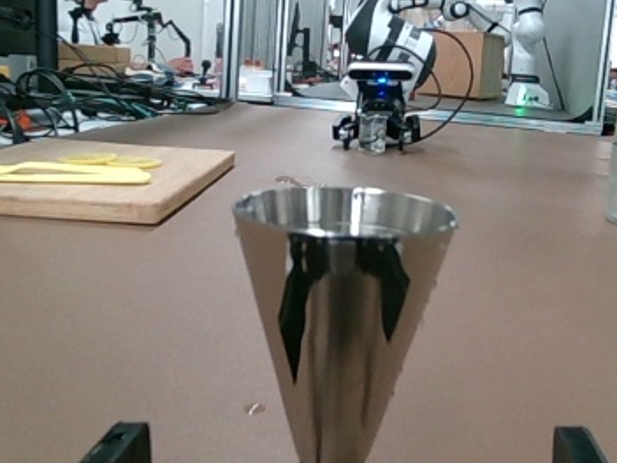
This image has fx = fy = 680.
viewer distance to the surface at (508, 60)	2953 millimeters
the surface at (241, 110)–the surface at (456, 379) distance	1499 millimeters
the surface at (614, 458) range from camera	261 millimeters
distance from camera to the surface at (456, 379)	324 millimeters
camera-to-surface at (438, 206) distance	147 millimeters
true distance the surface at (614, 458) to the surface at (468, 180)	658 millimeters
